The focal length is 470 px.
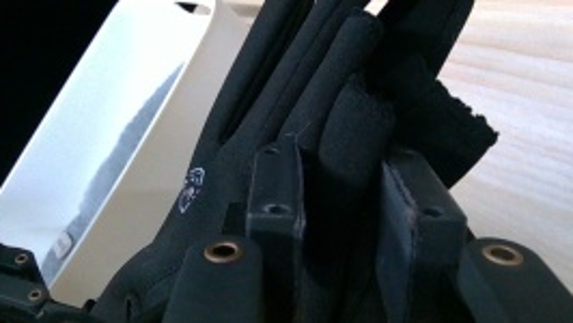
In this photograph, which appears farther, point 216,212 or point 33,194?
point 33,194

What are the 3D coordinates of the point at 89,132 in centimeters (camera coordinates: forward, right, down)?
(47.4, -20.0, -3.0)

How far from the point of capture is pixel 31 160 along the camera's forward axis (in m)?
0.448

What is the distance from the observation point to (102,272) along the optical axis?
1.033ft

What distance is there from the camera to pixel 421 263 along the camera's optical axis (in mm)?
72

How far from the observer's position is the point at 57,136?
0.457 meters

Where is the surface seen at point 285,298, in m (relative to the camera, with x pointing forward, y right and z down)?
(0.075, 0.000, 0.022)

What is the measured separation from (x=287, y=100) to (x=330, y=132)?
0.018 metres

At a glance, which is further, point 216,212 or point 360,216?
point 216,212

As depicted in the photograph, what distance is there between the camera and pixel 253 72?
12.5cm

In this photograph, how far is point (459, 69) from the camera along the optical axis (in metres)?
0.283

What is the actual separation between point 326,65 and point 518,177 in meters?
0.180

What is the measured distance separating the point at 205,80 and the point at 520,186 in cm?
20.4

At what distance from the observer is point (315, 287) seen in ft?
0.307

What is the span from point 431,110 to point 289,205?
40mm

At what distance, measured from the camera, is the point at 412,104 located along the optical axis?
0.096 meters

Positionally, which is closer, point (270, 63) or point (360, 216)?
point (360, 216)
